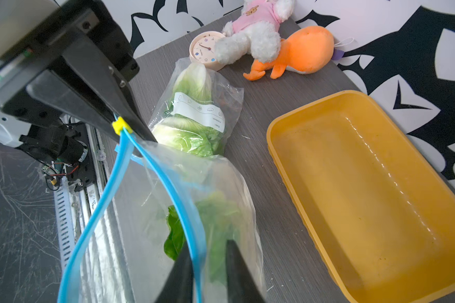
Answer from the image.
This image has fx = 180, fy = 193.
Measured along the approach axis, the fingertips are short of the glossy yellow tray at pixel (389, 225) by 18.6 cm.
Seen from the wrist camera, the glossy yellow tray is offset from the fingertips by 34.4 cm right.
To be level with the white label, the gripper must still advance 31.3 cm.
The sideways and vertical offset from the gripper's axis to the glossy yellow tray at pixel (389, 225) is 34.4 cm right and 19.3 cm down.
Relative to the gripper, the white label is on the left.
